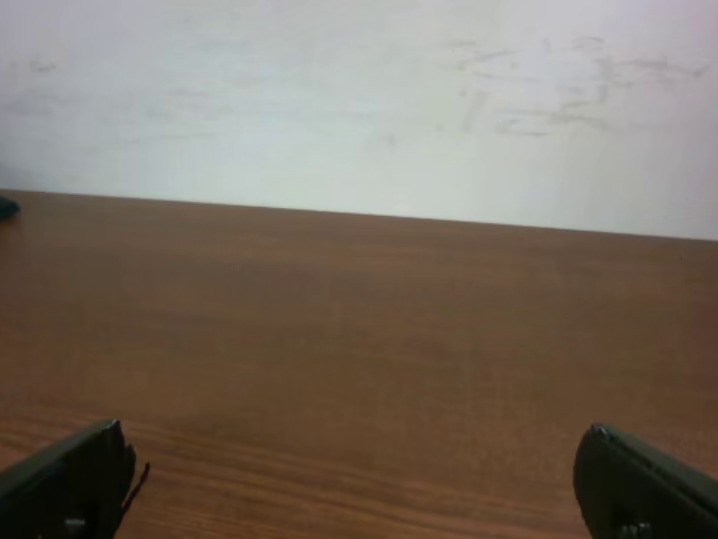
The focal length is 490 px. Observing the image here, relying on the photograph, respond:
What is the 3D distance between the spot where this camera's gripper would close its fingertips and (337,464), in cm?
21.8

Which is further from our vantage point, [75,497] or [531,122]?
[531,122]

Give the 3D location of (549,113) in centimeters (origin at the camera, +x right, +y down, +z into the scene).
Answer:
(21.1, -17.3, 53.7)

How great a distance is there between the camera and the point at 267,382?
1.171 ft

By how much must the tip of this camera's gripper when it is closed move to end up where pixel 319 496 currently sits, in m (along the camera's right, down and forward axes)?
(-0.021, 0.095, 0.181)

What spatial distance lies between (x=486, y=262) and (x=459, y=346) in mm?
152

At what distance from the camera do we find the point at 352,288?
474 mm

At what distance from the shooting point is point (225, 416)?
1.074 ft

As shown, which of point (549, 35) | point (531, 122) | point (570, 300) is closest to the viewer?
point (570, 300)

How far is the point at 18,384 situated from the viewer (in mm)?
354

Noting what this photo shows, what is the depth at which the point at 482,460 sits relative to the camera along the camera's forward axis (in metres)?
0.299

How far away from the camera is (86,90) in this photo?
618mm

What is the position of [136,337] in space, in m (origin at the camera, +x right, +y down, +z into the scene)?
(-0.187, 0.057, 0.404)

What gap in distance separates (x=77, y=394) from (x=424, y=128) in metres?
0.440

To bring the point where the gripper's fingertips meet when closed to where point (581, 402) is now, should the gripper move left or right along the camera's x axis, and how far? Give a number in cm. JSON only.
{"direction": "right", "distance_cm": 15.8}

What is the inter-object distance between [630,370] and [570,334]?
0.175 feet

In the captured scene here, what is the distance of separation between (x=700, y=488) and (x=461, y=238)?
51.3 centimetres

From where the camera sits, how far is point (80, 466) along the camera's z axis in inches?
3.07

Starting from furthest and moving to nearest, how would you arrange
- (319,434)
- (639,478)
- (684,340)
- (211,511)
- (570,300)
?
(570,300)
(684,340)
(319,434)
(211,511)
(639,478)

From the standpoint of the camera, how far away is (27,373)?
0.364 meters

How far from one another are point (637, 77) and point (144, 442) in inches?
22.24

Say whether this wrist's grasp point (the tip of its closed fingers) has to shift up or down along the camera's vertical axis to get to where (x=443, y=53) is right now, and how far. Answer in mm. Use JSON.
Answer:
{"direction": "up", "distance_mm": 269}

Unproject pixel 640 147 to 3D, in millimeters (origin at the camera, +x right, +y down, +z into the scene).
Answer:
(313, -135, 539)

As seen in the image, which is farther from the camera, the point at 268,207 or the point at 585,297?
the point at 268,207

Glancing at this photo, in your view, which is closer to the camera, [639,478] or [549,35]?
[639,478]

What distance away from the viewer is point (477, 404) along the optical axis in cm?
33.9

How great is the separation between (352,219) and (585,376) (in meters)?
0.340
